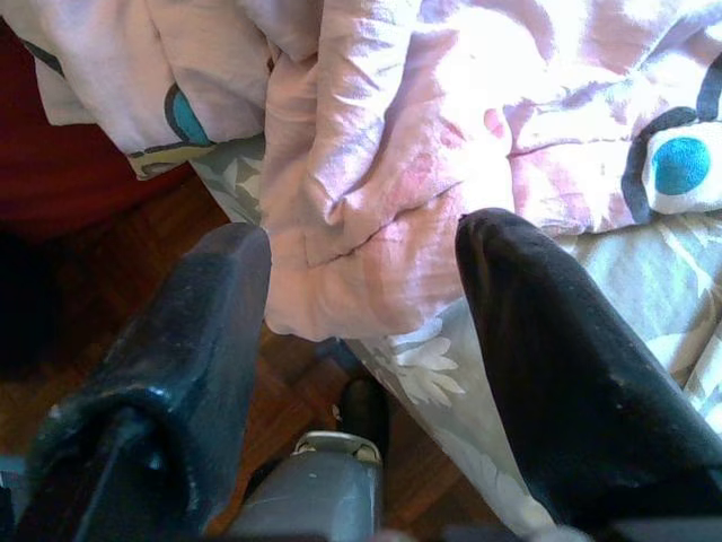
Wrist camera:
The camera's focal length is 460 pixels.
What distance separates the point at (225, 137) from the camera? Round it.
Maybe 24 cm.
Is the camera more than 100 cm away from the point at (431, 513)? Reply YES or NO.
NO
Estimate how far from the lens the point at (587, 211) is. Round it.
Estimated at 21 cm.
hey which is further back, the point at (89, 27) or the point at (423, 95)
The point at (89, 27) sits farther back.
